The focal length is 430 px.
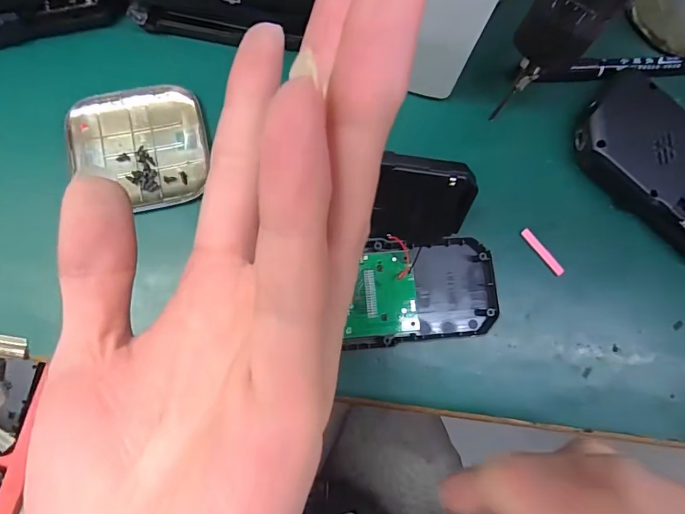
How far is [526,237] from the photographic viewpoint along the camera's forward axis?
247mm

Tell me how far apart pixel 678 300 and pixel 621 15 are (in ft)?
0.590

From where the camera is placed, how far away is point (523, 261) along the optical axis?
246 mm

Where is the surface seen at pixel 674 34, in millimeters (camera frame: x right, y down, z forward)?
(197, -132, 255)

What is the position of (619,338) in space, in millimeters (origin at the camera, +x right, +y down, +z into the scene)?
(157, 46, 243)

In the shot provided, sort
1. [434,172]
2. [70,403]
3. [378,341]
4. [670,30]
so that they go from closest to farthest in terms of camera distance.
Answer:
1. [70,403]
2. [434,172]
3. [378,341]
4. [670,30]

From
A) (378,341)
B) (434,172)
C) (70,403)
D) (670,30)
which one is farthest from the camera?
(670,30)

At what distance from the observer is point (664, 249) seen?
0.247 m

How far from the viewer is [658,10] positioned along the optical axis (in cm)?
25.3

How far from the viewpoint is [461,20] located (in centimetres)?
18.9

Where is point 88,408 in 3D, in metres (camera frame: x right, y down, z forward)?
(-0.070, 0.042, 0.119)

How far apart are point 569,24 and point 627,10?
0.117 meters

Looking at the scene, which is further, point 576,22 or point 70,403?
point 576,22

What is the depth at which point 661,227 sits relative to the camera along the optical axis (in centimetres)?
24.2

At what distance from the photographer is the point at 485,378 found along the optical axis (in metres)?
0.235

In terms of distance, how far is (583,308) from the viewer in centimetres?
24.4

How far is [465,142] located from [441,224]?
6.9 centimetres

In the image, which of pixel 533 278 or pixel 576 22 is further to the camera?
pixel 533 278

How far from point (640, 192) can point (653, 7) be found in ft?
0.381

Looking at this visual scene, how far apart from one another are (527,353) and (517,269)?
4.7 cm

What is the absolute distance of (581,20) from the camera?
0.626ft

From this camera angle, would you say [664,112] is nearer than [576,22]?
No

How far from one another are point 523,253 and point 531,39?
0.364 ft
